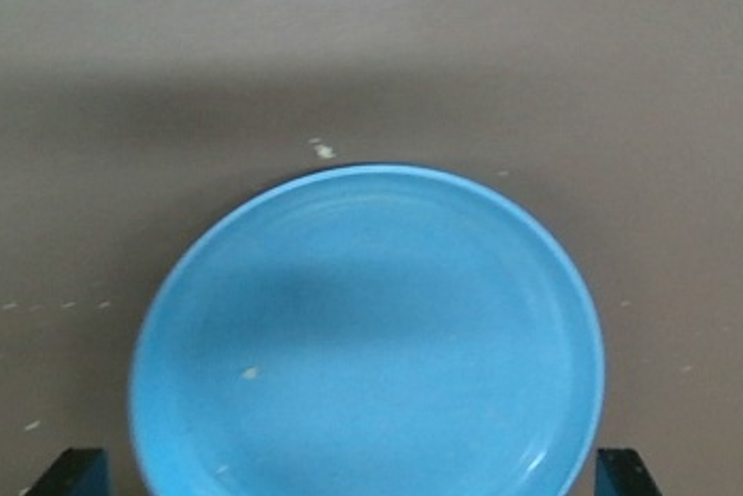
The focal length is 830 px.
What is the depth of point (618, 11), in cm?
36.1
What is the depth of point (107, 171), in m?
0.336
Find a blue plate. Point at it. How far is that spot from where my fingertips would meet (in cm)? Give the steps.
Where the fingertips would meet: pixel (356, 465), depth ≈ 16.4 cm
Blue plate: pixel (369, 369), depth ≈ 36.4 cm
Forward = object depth - fingertip depth = 36.4 - 16.4 = 20.0 cm
Right of the fingertips ≈ -0.7 cm
Down from the fingertips ≈ 3.3 cm
Distance = √(forward² + right² + down²) = √(20.0² + (-0.7)² + 3.3²) = 20.3 cm
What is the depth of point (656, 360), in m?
0.394
